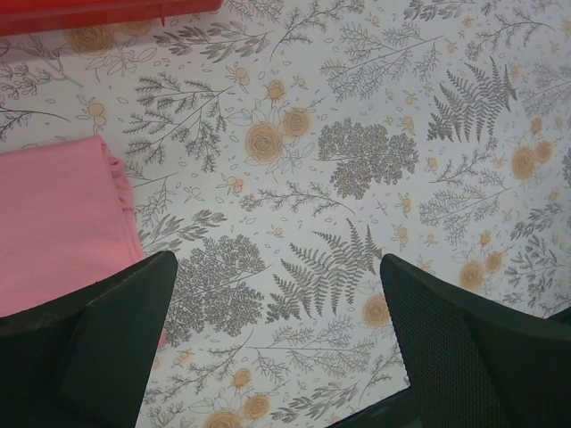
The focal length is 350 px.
Q1. Between the surface at <132, 37> and the surface at <345, 173>, which is further from where the shot was taken?
A1. The surface at <345, 173>.

Q2. Between the surface at <136, 241> and the surface at <428, 104>, which is further from where the shot was taken?
A2. The surface at <428, 104>.

Q3. Between the surface at <19, 220> and the surface at <186, 246>, which is further from where the shot was taken?
A3. The surface at <186, 246>.

Q4. Determine the distance from the surface at <345, 173> to the surface at <19, 220>. I need it in cm.
A4. 31.0 cm.

Q5. Straight-line distance, the surface at <186, 246> to the surface at <106, 135>? I need it in cm.
A5. 12.5 cm.

Q6. How far from the camera would you say the surface at <106, 135> is? I need it in cm.
A6. 31.4 cm.

